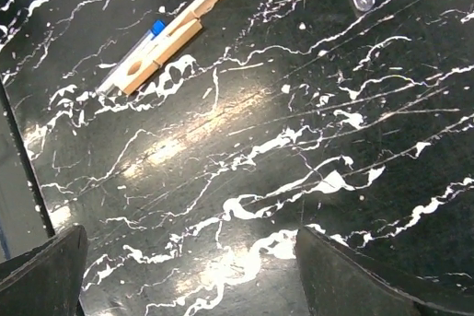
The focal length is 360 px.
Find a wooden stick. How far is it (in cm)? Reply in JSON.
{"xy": [181, 30], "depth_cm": 29.9}
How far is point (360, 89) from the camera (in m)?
0.258
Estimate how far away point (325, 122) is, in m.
0.266
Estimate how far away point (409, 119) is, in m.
0.246
